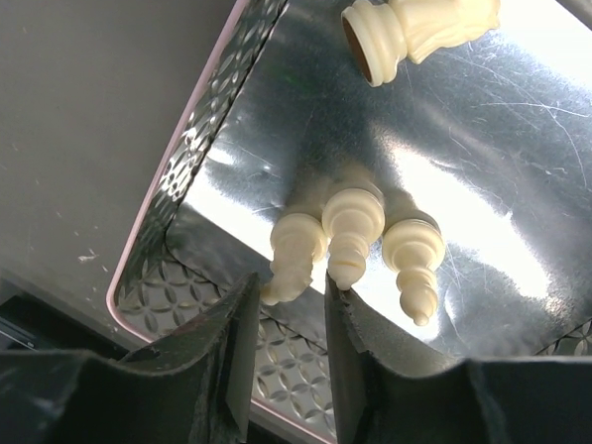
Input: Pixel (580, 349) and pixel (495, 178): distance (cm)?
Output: 8.3 cm.
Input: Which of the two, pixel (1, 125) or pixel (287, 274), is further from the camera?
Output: Pixel (1, 125).
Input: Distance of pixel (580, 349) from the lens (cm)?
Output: 15.6 cm.
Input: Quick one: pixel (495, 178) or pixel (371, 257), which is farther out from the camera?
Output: Pixel (371, 257).
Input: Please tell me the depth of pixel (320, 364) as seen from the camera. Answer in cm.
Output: 18.9 cm.
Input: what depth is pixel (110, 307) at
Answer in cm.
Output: 14.1 cm.
